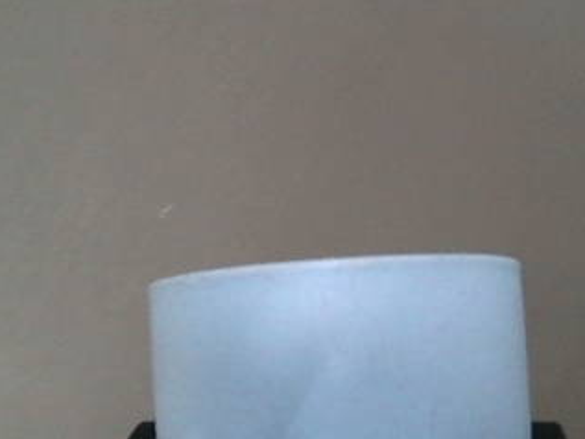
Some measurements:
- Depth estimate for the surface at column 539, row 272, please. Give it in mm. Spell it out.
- five hundred sixty-six millimetres
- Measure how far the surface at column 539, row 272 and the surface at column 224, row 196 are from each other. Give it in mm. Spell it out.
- two hundred sixty-one millimetres
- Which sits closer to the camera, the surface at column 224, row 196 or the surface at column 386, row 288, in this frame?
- the surface at column 386, row 288
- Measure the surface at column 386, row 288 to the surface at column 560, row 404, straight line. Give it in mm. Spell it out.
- five hundred fifty-four millimetres
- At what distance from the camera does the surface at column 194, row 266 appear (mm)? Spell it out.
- five hundred eighty-four millimetres
